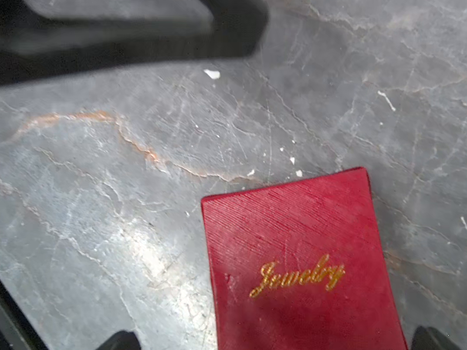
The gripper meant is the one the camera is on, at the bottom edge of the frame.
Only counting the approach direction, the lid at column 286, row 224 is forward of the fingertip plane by 0.054 metres.
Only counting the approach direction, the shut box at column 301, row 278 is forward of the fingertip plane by 0.039 metres.
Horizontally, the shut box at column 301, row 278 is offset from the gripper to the right.
